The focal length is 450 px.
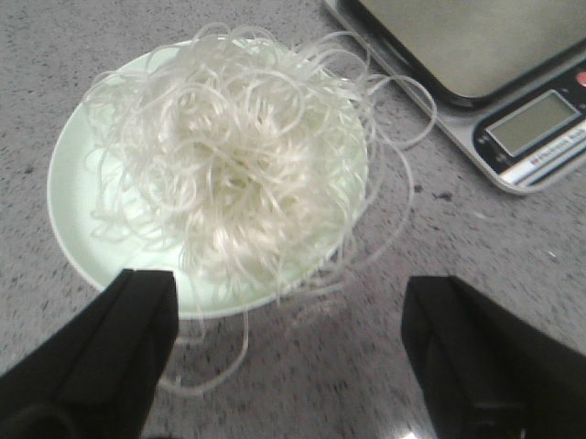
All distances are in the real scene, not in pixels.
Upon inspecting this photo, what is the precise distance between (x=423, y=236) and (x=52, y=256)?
212 mm

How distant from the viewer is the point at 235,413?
0.717ft

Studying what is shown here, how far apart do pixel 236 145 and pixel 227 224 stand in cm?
4.0

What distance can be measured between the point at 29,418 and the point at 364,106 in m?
0.27

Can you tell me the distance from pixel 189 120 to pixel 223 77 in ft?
0.10

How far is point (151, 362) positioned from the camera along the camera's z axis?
0.09 m

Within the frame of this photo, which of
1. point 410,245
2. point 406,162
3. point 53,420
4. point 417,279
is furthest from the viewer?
point 406,162

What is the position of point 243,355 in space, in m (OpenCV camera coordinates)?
(-0.026, 0.080, 0.231)

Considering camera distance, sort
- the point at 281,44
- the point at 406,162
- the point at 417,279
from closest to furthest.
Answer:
the point at 417,279 < the point at 406,162 < the point at 281,44

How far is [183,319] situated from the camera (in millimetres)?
239

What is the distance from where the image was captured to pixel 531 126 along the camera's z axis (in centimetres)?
26.2

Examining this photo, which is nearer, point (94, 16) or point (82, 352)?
point (82, 352)

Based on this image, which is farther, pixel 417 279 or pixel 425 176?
pixel 425 176

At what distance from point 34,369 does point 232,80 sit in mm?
181

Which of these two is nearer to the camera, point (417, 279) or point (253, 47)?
point (417, 279)

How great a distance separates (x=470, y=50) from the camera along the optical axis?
272 mm

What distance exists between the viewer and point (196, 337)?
235mm

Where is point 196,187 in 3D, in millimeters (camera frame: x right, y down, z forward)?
(-48, -6, 220)

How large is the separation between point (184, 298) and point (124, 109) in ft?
0.46

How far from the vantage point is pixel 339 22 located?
1.097 feet

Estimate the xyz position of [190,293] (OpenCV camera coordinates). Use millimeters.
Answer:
(-52, 48, 228)

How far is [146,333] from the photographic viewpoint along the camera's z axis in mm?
86

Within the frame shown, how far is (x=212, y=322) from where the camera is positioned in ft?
0.78
